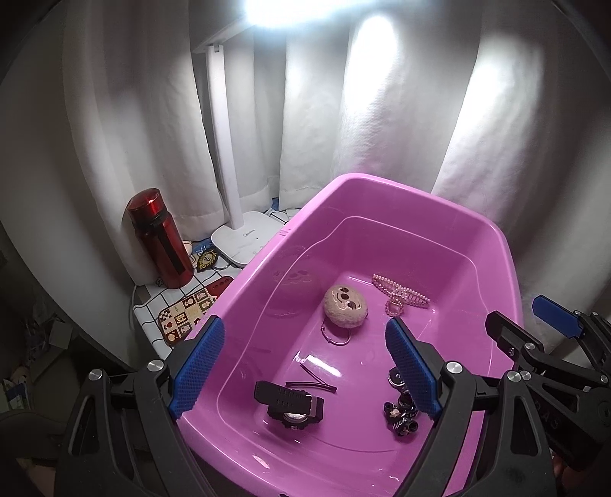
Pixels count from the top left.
> From this vantage point, how far off is the red bottle near [160, 237], in inches? Leave out the unit.
12.8
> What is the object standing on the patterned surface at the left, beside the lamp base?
A red bottle or flask
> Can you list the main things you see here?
Tub, small accessories, flask, lamp, curtain, gripper parts
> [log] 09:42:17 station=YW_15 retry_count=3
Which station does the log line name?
YW_15
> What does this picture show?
A pink-purple plastic tub holding a few small accessories sits under a bright white lamp in front of pale curtains, with black and blue gripper parts in the foreground.
